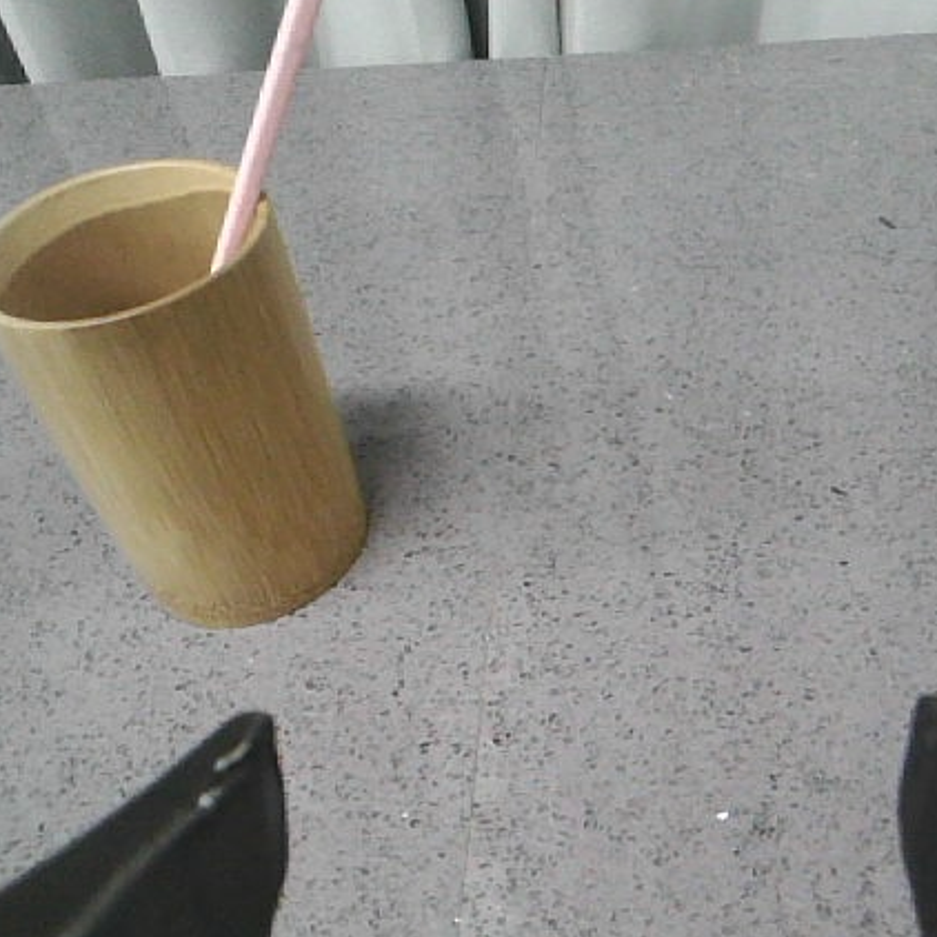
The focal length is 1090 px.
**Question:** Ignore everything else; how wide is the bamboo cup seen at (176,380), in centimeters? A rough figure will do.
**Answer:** about 8cm

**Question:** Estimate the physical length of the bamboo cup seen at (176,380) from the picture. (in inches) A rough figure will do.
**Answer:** about 6in

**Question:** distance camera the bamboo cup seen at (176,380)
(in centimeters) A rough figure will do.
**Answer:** about 29cm

